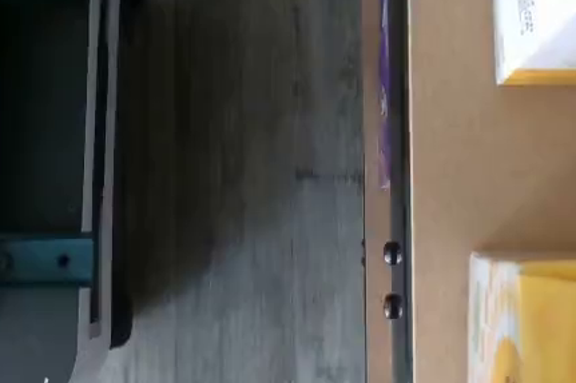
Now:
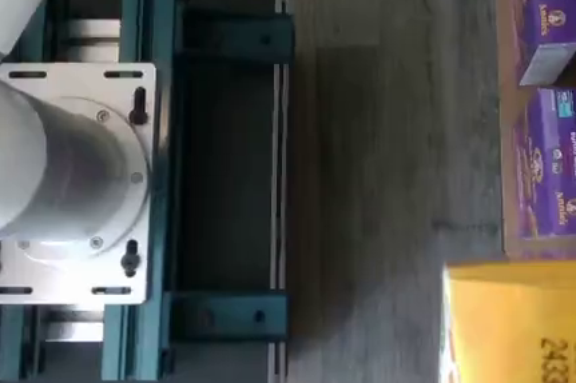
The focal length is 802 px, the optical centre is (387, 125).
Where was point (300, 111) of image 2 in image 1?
[157, 56]
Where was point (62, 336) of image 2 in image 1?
out of view
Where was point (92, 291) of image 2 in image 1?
out of view
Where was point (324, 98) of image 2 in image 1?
[183, 42]
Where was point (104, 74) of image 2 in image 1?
out of view
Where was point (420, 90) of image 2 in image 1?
[285, 35]
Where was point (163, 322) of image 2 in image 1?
out of view
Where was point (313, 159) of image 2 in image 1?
[170, 107]
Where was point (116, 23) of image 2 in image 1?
out of view
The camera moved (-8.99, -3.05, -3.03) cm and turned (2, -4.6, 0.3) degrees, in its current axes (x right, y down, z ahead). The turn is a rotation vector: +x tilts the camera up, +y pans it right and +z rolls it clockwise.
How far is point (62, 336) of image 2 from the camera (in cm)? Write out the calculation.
Match in image 1: out of view, so can't triangulate
Depth by eye ≈ 66.4 cm
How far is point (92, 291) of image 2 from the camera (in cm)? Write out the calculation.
Match in image 1: out of view, so can't triangulate
Depth by eye ≈ 61.8 cm
